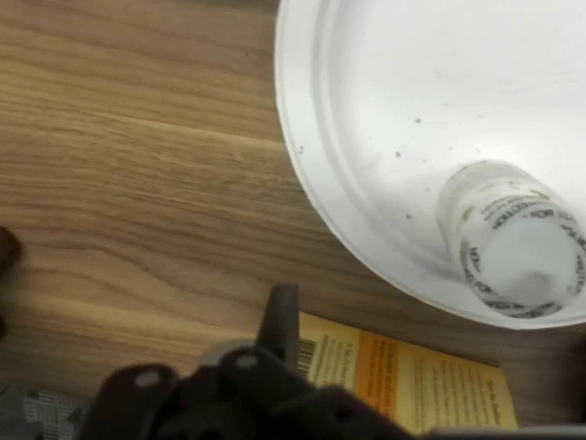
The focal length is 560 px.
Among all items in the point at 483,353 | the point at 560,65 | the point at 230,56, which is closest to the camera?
the point at 560,65

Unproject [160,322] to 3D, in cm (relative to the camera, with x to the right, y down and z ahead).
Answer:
(-7.2, 5.6, 31.3)

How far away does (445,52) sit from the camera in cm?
23.7

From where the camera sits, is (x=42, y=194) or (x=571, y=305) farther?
(x=42, y=194)

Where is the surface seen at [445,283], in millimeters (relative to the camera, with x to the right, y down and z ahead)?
(70, 29, 251)

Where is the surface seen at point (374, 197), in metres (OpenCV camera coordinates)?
(0.038, -0.010, 0.259)

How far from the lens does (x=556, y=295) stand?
6.84 inches

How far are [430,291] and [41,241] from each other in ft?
0.676

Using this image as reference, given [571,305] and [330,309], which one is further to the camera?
[330,309]

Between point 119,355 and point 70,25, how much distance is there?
6.92 inches

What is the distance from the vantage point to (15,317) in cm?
33.0

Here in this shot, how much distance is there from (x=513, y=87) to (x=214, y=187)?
148mm

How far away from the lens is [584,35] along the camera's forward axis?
224 mm

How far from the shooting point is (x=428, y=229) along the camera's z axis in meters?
0.261

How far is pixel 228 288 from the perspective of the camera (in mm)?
298

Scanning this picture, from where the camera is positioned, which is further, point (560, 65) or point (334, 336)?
point (334, 336)

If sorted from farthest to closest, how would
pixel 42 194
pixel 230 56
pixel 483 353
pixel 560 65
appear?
pixel 42 194
pixel 483 353
pixel 230 56
pixel 560 65

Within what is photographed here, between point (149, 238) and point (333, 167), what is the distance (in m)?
0.111

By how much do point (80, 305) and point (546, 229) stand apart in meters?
0.251

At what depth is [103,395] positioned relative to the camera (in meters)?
0.106

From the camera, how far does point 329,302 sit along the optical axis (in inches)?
11.36

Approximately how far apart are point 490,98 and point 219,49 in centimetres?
12.4

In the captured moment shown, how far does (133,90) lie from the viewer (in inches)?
10.72
